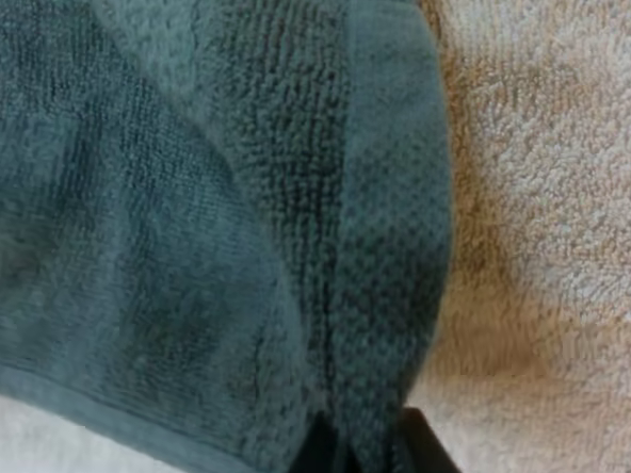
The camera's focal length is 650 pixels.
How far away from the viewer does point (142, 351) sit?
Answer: about 157 millimeters
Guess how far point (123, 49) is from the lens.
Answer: about 156 millimeters
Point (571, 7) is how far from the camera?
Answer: about 179 millimeters
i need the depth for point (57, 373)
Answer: about 163 millimeters
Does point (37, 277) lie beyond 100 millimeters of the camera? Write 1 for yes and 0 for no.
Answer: 1
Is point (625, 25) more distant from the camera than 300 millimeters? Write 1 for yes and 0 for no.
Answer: 0
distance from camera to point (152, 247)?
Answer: about 161 millimeters
